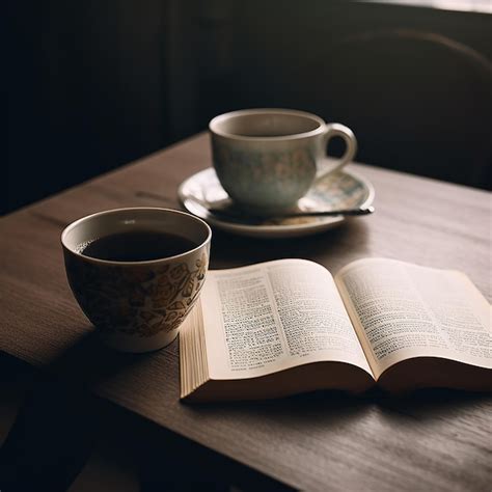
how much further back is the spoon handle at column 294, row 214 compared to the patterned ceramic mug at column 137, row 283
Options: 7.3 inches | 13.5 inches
7.3 inches
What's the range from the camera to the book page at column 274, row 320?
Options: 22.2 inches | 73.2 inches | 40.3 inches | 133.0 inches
22.2 inches
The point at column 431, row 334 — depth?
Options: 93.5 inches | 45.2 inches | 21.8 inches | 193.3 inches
21.8 inches
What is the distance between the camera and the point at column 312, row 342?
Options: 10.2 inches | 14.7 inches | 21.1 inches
21.1 inches
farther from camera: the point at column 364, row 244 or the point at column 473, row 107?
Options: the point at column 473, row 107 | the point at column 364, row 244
the point at column 473, row 107
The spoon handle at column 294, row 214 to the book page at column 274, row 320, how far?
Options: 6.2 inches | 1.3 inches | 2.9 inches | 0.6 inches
6.2 inches
